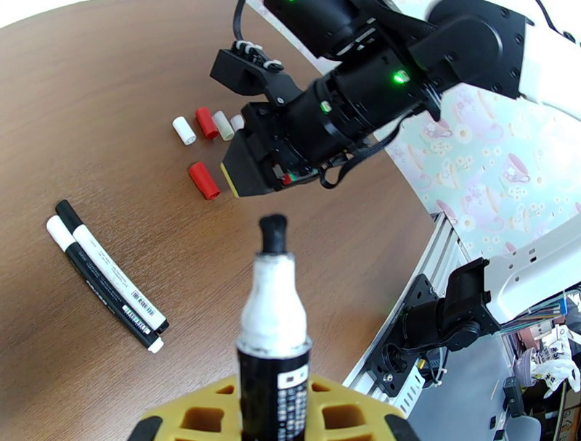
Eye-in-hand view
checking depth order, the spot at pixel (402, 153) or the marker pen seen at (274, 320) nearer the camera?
marker pen seen at (274, 320)
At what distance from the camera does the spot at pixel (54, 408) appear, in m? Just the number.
0.155
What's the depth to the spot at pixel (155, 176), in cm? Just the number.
28.6
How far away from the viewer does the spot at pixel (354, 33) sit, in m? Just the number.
0.153
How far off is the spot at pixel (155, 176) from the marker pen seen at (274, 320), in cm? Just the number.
27.2
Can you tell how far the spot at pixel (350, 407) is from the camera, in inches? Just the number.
2.6
